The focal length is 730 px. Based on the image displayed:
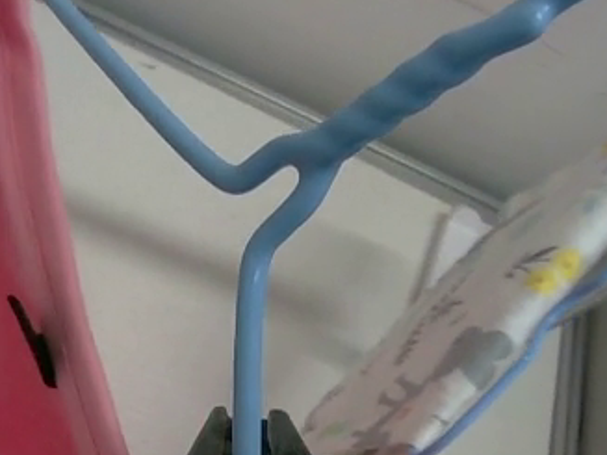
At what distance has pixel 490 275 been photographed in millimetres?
361

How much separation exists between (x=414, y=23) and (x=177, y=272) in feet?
0.957

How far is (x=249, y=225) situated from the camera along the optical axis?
23.96 inches

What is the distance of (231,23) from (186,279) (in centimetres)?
25.3

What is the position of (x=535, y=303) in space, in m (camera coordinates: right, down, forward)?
(0.091, 0.030, 0.293)

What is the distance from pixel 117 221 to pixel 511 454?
0.384m

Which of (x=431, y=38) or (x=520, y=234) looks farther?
(x=431, y=38)

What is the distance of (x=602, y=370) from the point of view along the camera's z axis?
723mm

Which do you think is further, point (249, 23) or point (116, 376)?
point (249, 23)

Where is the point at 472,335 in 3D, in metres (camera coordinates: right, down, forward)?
(0.068, 0.044, 0.297)

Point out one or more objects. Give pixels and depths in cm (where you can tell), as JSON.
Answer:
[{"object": "pale-blue wire hanger", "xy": [249, 320]}, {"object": "whitish patterned strip", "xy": [524, 301], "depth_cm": 29.3}]

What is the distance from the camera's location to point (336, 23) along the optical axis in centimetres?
65.8

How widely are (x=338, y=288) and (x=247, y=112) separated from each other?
181 mm

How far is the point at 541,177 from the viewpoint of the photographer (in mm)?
757

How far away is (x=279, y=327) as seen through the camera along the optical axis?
22.70 inches

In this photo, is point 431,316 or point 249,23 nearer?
point 431,316

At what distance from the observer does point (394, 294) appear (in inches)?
25.13

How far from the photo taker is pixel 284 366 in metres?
0.563
